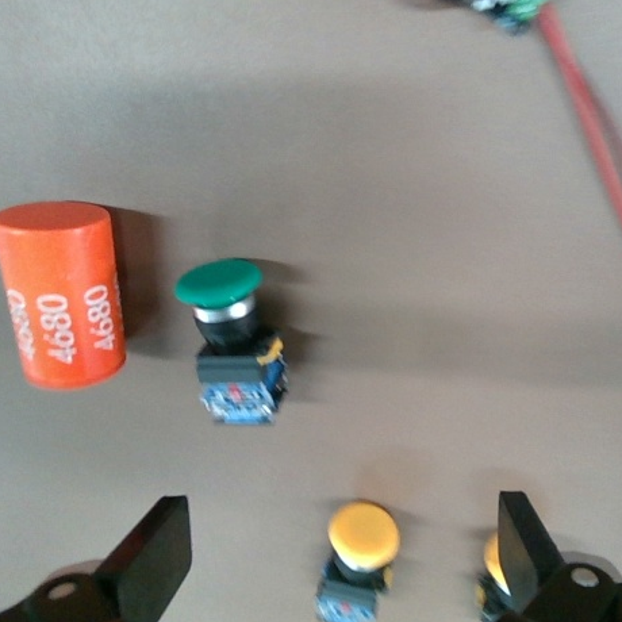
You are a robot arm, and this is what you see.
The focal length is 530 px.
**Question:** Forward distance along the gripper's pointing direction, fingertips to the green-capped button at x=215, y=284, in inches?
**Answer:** 3.0

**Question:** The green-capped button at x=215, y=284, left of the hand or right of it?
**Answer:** left

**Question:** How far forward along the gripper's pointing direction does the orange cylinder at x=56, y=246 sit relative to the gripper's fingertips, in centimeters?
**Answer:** 6.6

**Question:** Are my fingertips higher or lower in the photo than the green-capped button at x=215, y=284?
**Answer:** Lower.

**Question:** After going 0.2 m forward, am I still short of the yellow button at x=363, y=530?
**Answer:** No.

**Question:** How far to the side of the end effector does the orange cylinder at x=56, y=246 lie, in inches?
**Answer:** left by 5.1

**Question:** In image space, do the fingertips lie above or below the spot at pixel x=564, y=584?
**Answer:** Above.

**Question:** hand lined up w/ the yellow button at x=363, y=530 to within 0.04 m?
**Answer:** No.

